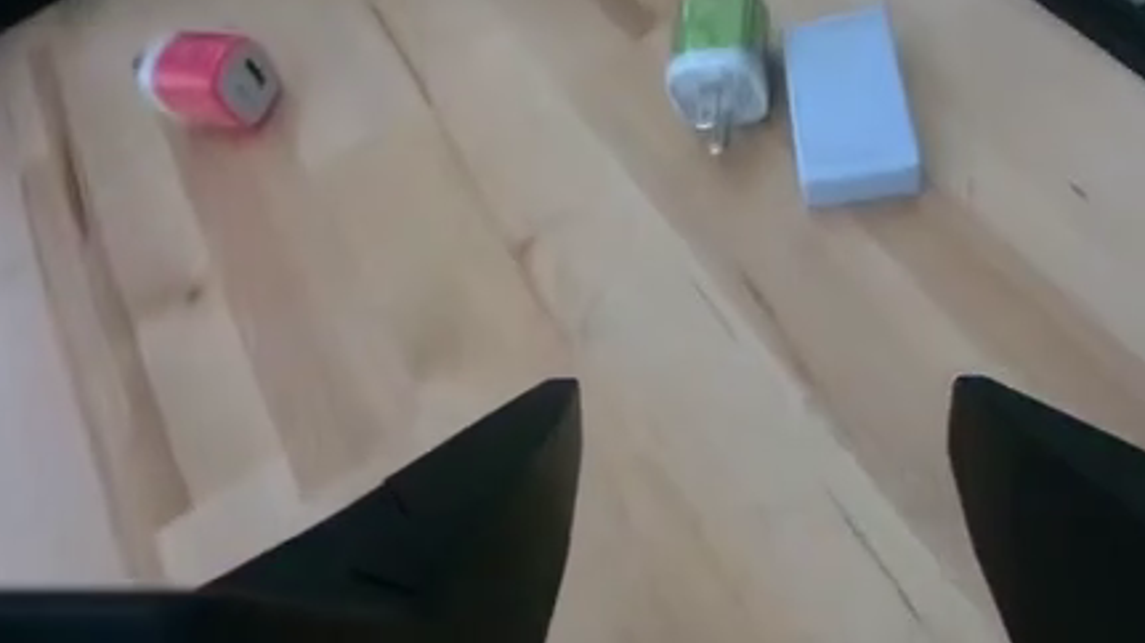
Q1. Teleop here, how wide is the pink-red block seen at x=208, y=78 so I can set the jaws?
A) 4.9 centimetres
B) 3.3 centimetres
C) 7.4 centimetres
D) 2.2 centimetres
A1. B) 3.3 centimetres

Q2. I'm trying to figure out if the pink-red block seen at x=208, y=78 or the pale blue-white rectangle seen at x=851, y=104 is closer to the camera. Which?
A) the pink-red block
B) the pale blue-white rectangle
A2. B) the pale blue-white rectangle

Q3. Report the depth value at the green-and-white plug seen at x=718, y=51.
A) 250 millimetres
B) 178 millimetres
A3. A) 250 millimetres

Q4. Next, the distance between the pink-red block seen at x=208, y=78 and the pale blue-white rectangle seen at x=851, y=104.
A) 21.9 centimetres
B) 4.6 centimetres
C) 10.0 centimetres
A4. A) 21.9 centimetres

